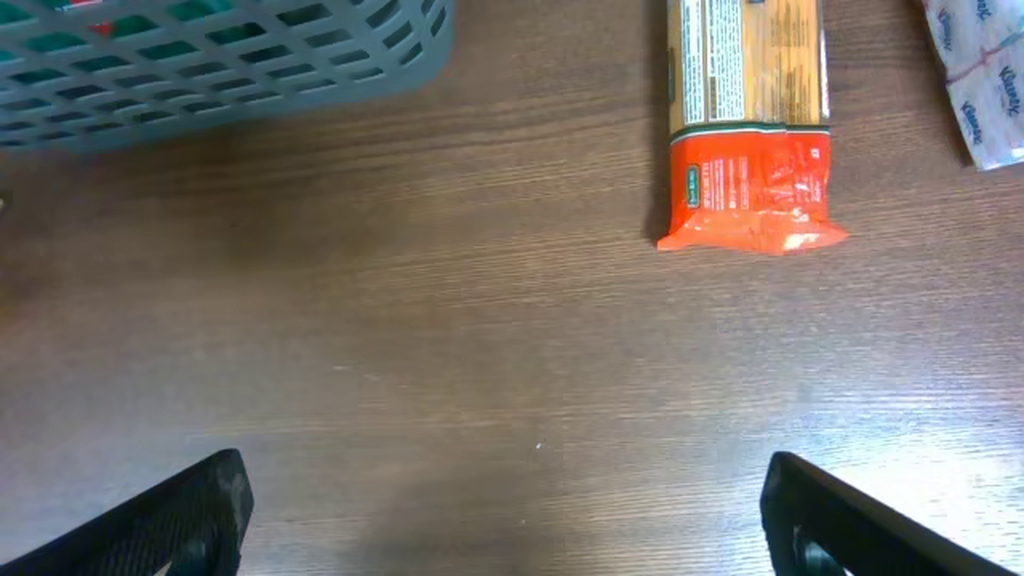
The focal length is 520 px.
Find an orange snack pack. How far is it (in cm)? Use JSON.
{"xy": [748, 87], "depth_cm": 28.8}
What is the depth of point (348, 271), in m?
0.35
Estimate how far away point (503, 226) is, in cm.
33.8
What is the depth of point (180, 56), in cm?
24.9
